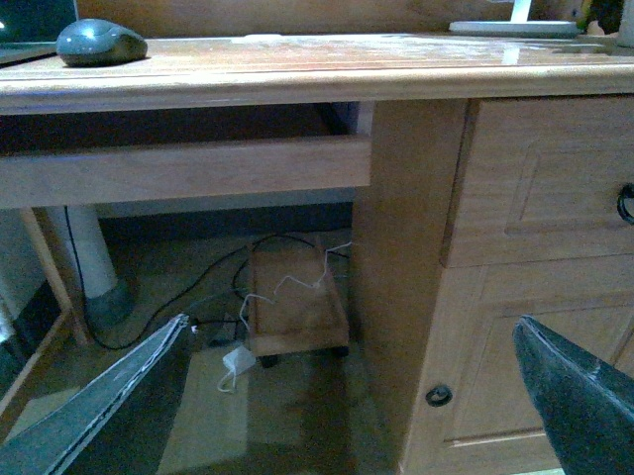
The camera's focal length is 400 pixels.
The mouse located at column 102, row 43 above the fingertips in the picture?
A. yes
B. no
A. yes
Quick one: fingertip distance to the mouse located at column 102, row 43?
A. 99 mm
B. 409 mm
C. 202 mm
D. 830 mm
B. 409 mm
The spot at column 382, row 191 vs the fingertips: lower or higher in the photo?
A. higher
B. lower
A. higher
